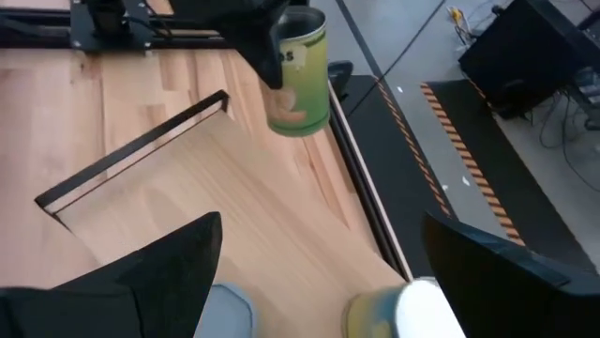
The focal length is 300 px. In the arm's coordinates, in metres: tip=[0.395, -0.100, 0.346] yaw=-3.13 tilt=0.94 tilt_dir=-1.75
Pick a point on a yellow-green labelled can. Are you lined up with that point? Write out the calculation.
Yellow-green labelled can: at (300, 79)
Spot straight below the gripper: (252, 304)
Error right in the image ≈ 0.010 m
Error up in the image ≈ 0.158 m
Image right, in the arm's axes = (cos(yaw), sin(yaw)) = (cos(-3.13), sin(-3.13)) = (-1.000, -0.012)
Image up, in the arm's axes = (-sin(yaw), cos(yaw)) = (0.012, -1.000)
Move = error right × image right + error up × image up = 0.010 × (-1.000, -0.012) + 0.158 × (0.012, -1.000) = (-0.008, -0.158) m
Goal = tip + move = (0.395, -0.100) + (-0.008, -0.158) = (0.387, -0.258) m
Distance to move = √((-0.008)² + (-0.158)²) = 0.158 m
Lined up (within 0.02 m)? 0.158 ≥ 0.02, so no
